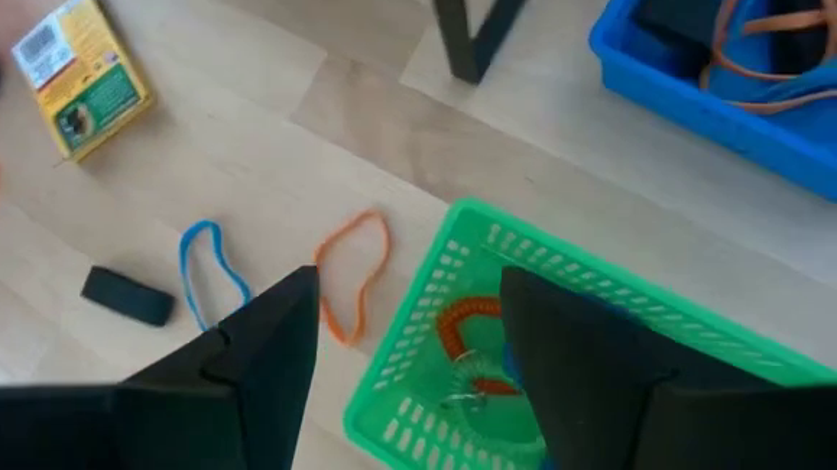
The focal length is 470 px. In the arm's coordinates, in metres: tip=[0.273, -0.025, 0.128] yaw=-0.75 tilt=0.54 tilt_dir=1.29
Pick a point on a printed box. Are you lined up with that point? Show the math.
Printed box: pixel (77, 73)
Going straight down, the gripper lands at: (464, 275)
Offset right in the picture ≈ -0.248 m
Offset up in the picture ≈ 0.130 m
Picture right, in the arm's axes = (cos(yaw), sin(yaw)) = (cos(-0.75), sin(-0.75)) = (0.732, -0.682)
Picture up, in the arm's axes = (-sin(yaw), cos(yaw)) = (0.682, 0.732)
Move = offset right * picture right + offset up * picture up = -0.248 * (0.732, -0.682) + 0.130 * (0.682, 0.732) = (-0.093, 0.264) m
New position = tip + move = (0.273, -0.025) + (-0.093, 0.264) = (0.180, 0.239) m
Length of the move = sqrt((-0.093)^2 + 0.264^2) = 0.280 m
Lined up (within 0.02 m)? 0.280 >= 0.02, so no
